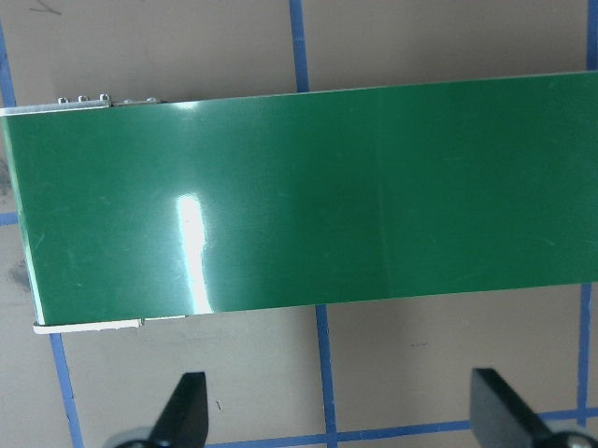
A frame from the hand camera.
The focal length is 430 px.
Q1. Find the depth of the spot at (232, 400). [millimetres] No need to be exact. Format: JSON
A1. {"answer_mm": 404}

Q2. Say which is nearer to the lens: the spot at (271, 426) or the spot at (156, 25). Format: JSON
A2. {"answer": "spot at (156, 25)"}

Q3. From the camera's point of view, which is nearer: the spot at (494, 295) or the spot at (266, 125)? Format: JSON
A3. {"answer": "spot at (266, 125)"}

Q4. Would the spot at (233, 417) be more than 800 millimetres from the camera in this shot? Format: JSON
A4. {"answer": false}

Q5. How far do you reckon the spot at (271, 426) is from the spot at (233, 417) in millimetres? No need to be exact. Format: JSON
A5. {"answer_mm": 37}

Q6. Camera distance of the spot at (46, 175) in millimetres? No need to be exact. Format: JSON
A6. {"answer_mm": 300}

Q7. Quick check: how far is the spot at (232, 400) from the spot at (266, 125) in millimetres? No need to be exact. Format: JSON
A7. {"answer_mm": 261}

